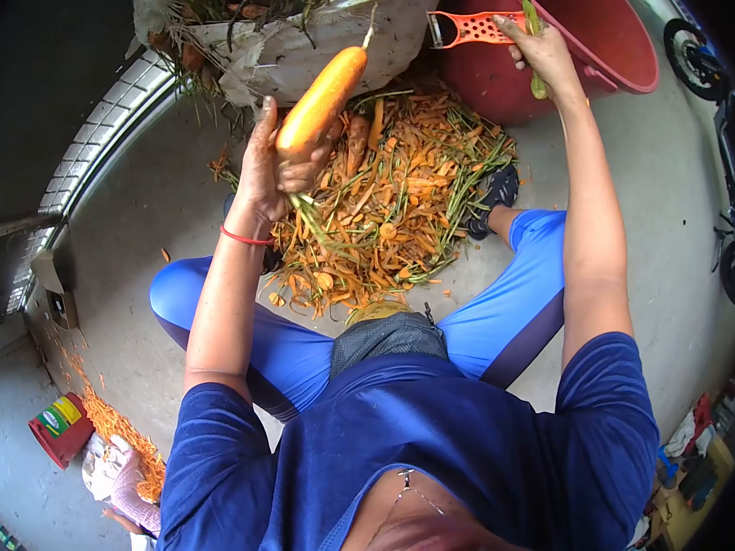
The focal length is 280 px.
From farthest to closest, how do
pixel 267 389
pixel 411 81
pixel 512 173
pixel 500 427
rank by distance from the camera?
1. pixel 512 173
2. pixel 411 81
3. pixel 267 389
4. pixel 500 427

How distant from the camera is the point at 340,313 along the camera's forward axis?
0.859 m

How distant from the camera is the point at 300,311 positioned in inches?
34.06

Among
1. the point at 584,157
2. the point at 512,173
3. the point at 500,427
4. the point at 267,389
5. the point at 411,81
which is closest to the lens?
the point at 500,427

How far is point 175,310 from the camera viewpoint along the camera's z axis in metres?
0.310

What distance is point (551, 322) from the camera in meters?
0.350

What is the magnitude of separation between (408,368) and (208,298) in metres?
0.263

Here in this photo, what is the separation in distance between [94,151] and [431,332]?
4.518 ft

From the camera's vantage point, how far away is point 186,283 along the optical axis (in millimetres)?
322

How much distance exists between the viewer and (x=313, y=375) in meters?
0.422

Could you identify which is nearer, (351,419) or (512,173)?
(351,419)

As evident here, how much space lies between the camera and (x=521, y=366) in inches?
15.53

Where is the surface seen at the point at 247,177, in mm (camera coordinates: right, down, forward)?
(-117, -98, 250)

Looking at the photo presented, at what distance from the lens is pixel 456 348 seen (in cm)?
43.9

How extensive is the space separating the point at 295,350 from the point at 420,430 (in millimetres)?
266

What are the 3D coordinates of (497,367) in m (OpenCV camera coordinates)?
(0.207, 0.143, 0.395)

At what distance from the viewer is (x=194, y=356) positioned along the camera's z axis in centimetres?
27.4

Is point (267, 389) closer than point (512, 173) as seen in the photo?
Yes

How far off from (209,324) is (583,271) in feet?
1.400

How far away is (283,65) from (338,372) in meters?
0.536

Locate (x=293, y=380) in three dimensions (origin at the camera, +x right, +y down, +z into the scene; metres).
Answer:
(-0.111, 0.162, 0.401)

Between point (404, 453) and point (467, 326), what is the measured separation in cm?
28.7
